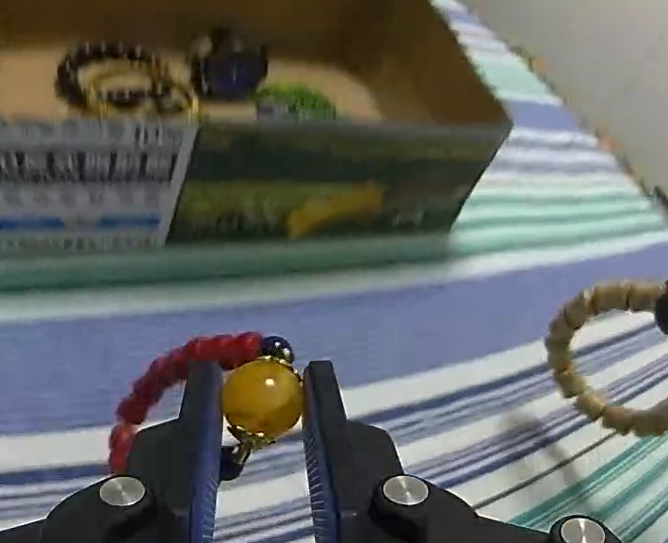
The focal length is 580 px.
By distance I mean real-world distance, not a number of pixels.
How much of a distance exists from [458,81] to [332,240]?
5.73 inches

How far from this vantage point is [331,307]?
29.6cm

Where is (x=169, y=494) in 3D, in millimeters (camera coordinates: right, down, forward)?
(-24, 34, 82)

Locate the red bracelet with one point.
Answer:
(169, 373)

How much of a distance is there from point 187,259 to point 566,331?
0.607 ft

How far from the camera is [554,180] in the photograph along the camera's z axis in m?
0.48

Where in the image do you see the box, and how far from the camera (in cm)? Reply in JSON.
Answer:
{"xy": [225, 192], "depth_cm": 26.3}

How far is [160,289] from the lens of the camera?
0.26 metres

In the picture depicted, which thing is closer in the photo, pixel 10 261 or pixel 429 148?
pixel 10 261

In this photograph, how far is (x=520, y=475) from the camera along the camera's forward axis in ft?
0.90

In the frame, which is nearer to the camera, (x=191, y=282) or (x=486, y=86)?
(x=191, y=282)

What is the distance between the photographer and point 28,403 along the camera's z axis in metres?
0.20

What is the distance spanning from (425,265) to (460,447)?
0.379ft

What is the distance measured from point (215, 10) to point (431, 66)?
0.16 metres

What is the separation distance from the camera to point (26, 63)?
316 mm

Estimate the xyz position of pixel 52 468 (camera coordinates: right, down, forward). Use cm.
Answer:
(-10.2, 7.5, 19.0)

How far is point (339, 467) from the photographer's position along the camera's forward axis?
90 mm

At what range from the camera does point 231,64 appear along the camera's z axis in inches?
13.99

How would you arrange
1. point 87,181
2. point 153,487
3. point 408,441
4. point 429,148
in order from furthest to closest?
1. point 429,148
2. point 408,441
3. point 87,181
4. point 153,487
